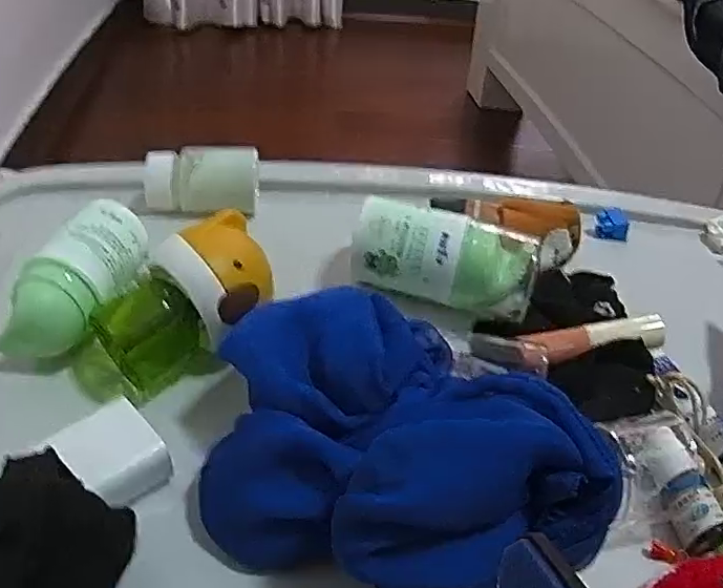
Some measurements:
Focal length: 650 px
- How much larger is the depth of point x=501, y=146 than that of point x=526, y=332? Use inches. Just the number.
= 40.6
- How much larger is the depth of point x=594, y=290 than that of point x=99, y=531? Use inches. Just the number.
= 6.1
- How much larger is the depth of point x=536, y=60 than that of point x=404, y=397? Use inches. Just the number.
= 35.9
- What's the distance from my viewpoint to point x=333, y=245? Use inches. Just the number.
= 14.9
